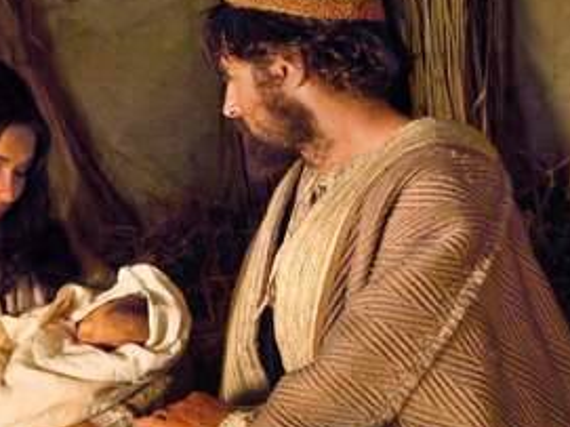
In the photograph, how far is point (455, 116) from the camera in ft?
11.8

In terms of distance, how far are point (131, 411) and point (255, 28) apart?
2.60 ft

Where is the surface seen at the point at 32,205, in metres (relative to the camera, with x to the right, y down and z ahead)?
(-0.55, -0.02, 2.81)

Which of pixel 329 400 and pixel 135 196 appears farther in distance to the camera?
pixel 135 196

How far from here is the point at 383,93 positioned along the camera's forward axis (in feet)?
8.27

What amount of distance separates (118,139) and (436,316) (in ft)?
6.85

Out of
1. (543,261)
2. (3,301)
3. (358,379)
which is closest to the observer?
(358,379)

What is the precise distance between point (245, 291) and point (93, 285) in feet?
1.36

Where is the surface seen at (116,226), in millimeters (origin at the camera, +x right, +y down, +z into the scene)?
(-523, 41, 4043)

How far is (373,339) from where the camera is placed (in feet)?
7.14

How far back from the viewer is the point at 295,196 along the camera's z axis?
268 cm

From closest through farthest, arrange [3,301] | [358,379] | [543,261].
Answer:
[358,379]
[3,301]
[543,261]

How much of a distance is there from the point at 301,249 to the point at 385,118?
297 mm

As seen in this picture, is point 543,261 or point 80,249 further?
point 543,261

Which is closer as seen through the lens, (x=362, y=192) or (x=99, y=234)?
(x=362, y=192)

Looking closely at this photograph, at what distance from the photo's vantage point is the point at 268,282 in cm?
261

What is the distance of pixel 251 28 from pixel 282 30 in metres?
0.06

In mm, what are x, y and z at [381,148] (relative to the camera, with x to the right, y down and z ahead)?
(176, -120, 2421)

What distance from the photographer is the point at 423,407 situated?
215 cm

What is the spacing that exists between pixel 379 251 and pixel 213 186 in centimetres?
180

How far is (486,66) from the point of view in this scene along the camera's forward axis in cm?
362

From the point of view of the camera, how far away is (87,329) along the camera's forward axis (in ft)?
8.05

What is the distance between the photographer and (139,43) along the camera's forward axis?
4.01 metres
